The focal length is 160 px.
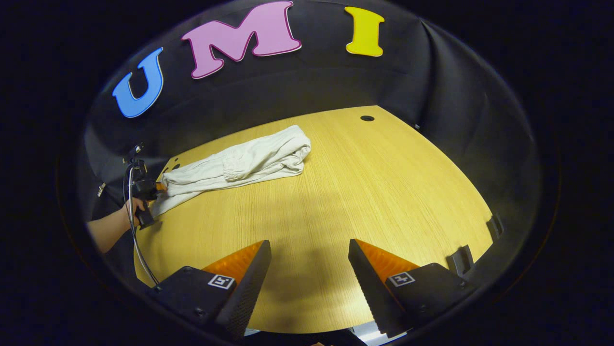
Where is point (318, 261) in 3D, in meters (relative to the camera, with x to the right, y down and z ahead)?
(0.018, 0.157, 0.207)

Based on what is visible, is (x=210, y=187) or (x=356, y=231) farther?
(x=210, y=187)

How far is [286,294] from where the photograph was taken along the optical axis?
0.546 ft

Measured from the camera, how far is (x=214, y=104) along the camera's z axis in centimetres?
44.4

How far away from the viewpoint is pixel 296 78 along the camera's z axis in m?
0.450

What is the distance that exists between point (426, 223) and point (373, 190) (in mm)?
137

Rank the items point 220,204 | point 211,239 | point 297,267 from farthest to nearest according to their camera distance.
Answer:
1. point 220,204
2. point 211,239
3. point 297,267

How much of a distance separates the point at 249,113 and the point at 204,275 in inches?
23.72

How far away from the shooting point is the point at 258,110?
53.5 centimetres

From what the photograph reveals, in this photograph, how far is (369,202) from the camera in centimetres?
27.4

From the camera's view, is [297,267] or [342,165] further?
[342,165]

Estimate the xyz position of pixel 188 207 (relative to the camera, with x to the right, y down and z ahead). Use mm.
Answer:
(-331, 104, 327)

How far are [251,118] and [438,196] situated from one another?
26.35 inches

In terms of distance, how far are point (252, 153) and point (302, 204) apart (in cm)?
21.4

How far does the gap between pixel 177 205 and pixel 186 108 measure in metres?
0.403

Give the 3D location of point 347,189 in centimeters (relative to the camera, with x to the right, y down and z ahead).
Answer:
(8.3, 3.8, 30.7)

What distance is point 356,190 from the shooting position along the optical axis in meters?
0.301

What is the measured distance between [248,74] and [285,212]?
495 mm

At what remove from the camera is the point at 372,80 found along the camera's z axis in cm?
49.4

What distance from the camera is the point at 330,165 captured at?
14.58 inches

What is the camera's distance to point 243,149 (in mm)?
439

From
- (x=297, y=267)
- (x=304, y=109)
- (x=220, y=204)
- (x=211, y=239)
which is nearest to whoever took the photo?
(x=297, y=267)
